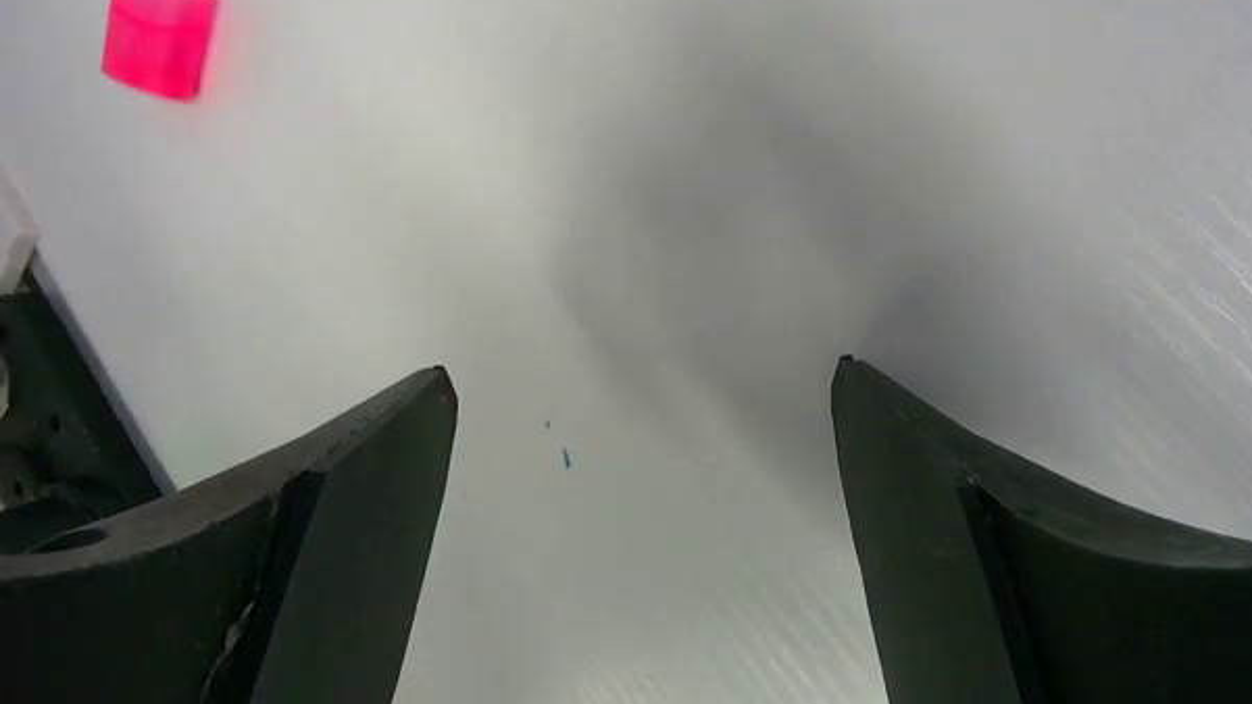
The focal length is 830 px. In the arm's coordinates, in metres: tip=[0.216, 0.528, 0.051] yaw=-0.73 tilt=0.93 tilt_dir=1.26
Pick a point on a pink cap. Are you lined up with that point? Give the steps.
Pink cap: pixel (159, 21)
Where the gripper would land if lowered vertically: (692, 367)
Offset right in the image: about -0.148 m
Offset up in the image: about 0.085 m
Image right, in the arm's axes = (cos(yaw), sin(yaw)) = (cos(-0.73), sin(-0.73)) = (0.745, -0.667)
Image up, in the arm's axes = (-sin(yaw), cos(yaw)) = (0.667, 0.745)
Move = offset right * image right + offset up * image up = -0.148 * (0.745, -0.667) + 0.085 * (0.667, 0.745) = (-0.054, 0.162) m
Goal = tip + move = (0.216, 0.528) + (-0.054, 0.162) = (0.162, 0.690) m
Length of the move = sqrt((-0.054)^2 + 0.162^2) = 0.171 m
Lined up (within 0.02 m)? 0.171 >= 0.02, so no
